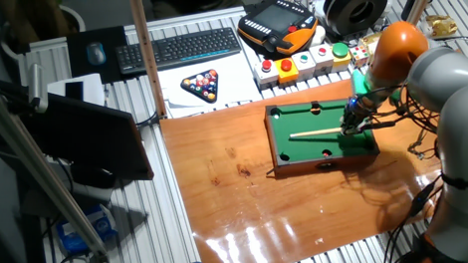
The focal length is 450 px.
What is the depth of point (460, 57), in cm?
94.4
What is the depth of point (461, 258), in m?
0.918
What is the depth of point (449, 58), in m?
0.946
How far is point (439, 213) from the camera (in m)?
0.947
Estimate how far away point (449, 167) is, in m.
0.858
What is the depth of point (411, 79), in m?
1.007
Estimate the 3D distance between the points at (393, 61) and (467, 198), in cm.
42.1
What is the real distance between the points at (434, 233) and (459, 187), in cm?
12.9
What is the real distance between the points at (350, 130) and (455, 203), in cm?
56.7
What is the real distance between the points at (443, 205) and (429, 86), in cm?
25.2
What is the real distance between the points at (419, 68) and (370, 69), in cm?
24.9
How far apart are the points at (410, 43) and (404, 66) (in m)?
0.059
